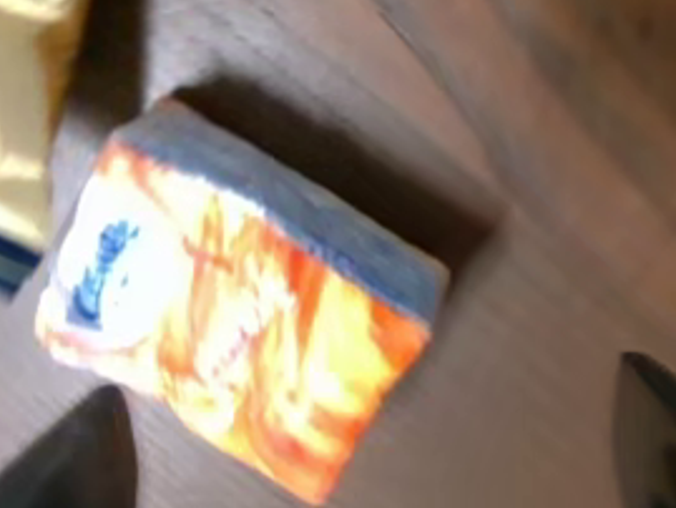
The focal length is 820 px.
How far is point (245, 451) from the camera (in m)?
0.163
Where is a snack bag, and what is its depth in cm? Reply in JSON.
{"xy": [239, 300], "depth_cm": 15.3}
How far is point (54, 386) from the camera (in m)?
0.210
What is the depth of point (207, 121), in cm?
17.7
